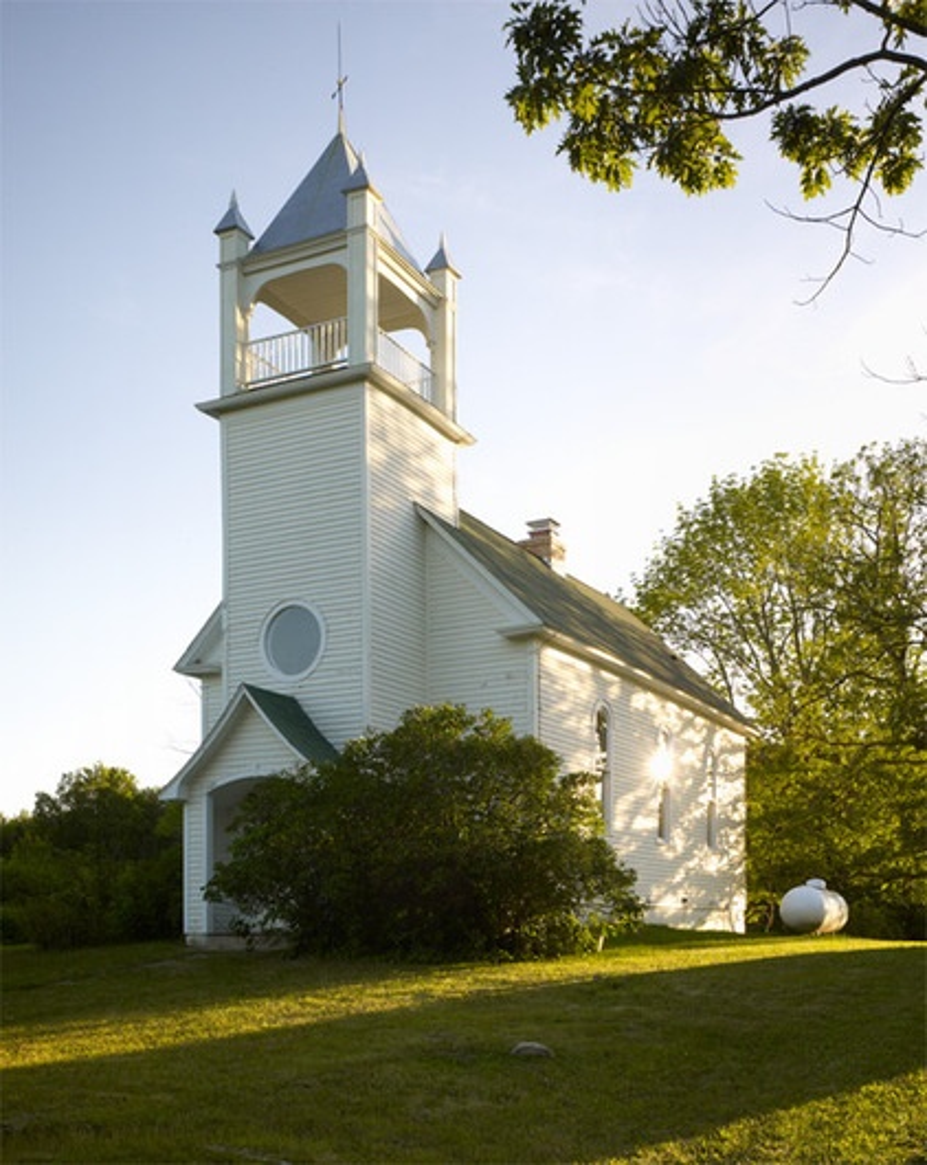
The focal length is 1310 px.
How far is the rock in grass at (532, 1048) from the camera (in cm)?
1050.4
